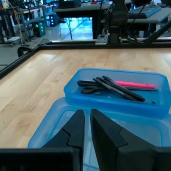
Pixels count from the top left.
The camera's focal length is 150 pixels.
Prompt: Should the jaws be shifted right to match up with the scissors at pixel (94,86)? Reply YES or NO.
Response: YES

Prompt: Quick sanity check: is the pink pen at pixel (134,85) closer than 19 cm to the end effector tips? Reply YES or NO.
Response: NO

Prompt: Please report the distance between the lens and the scissors at pixel (94,86).
Response: 39.0 cm

